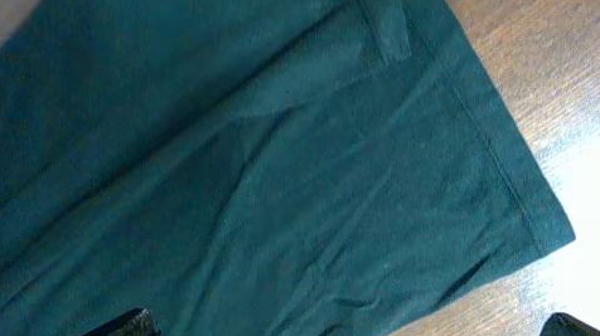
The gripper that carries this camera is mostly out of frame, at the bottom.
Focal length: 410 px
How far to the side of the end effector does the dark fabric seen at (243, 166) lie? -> To line the gripper up with the dark fabric seen at (243, 166), it needs to move 7.5 centimetres left.
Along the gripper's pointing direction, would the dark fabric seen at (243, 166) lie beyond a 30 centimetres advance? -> no
